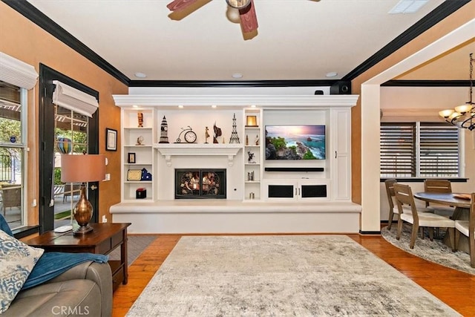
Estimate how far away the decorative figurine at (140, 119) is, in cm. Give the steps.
Opposite edges: (140, 111), (140, 127)
True size ~ 29.8 cm
Size in pixels = 127 - 111 = 16 px
Focal length ~ 250 px
Depth = focal length * true size / size in pixels = 250 * 29.8 / 16 = 465.6 cm
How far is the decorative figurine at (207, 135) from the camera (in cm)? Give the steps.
Opposite edges: (207, 126), (206, 143)
True size ~ 33.8 cm
Size in pixels = sqrt((207 - 206)**2 + (143 - 126)**2) = 17 px
Depth = focal length * true size / size in pixels = 250 * 33.8 / 17 = 497.1 cm
